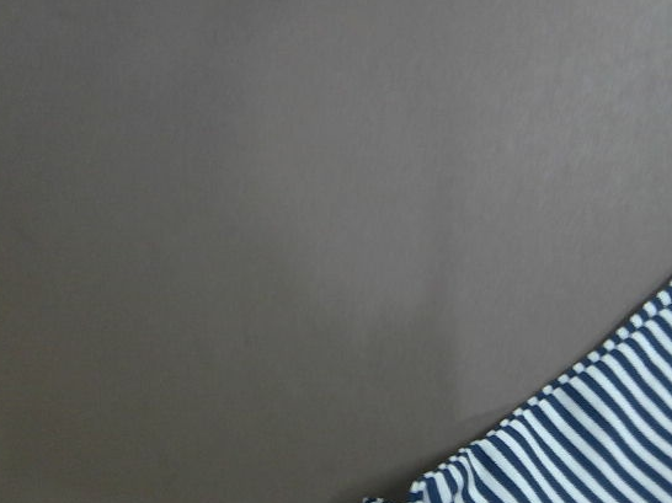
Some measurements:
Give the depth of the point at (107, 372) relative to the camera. Approx. 6.4 inches.
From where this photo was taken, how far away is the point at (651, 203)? Approx. 7.3 inches.
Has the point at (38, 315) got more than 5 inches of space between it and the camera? Yes.
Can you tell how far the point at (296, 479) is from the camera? Approx. 6.5 inches.
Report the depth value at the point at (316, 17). Approx. 7.1 inches.
